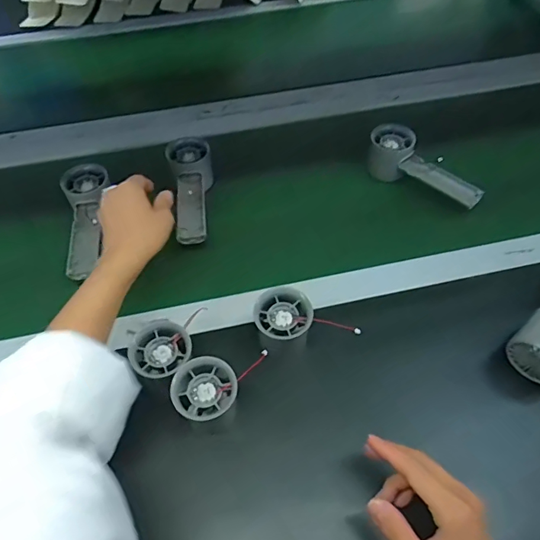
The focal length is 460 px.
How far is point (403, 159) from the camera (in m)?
0.587
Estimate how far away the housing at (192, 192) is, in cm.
59.3
